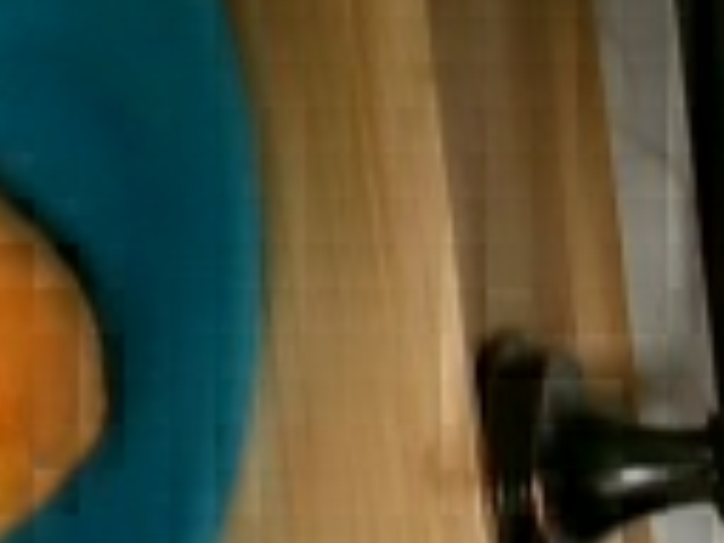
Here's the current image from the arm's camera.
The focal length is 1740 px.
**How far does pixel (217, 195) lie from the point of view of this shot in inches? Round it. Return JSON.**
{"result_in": 9}

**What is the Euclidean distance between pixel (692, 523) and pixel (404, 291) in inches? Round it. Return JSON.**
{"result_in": 6}

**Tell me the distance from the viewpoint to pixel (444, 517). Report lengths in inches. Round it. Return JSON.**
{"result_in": 10}

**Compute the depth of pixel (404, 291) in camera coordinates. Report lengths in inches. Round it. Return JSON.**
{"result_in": 10}

